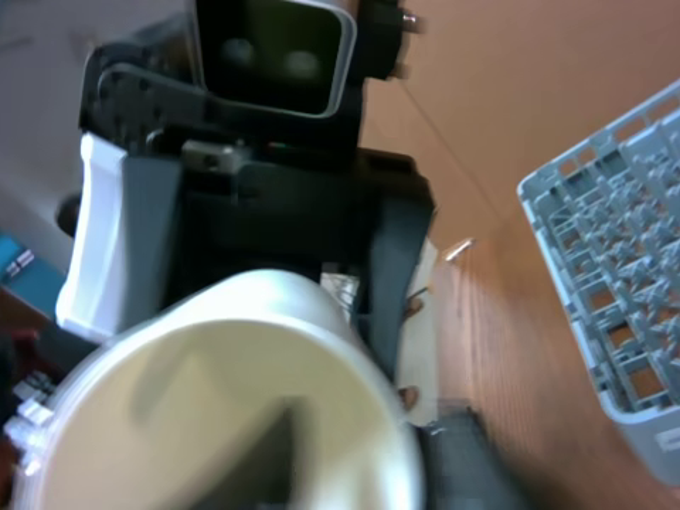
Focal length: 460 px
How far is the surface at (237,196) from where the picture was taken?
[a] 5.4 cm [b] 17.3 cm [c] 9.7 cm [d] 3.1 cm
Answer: [b] 17.3 cm
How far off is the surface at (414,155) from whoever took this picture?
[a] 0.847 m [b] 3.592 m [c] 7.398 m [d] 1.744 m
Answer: [a] 0.847 m
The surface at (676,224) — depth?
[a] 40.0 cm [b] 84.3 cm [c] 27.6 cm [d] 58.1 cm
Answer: [d] 58.1 cm
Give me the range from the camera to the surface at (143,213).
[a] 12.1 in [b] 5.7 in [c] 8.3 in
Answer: [b] 5.7 in
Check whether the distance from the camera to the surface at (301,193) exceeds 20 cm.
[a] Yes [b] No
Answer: [b] No
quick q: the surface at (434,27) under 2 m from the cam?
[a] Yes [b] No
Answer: [a] Yes
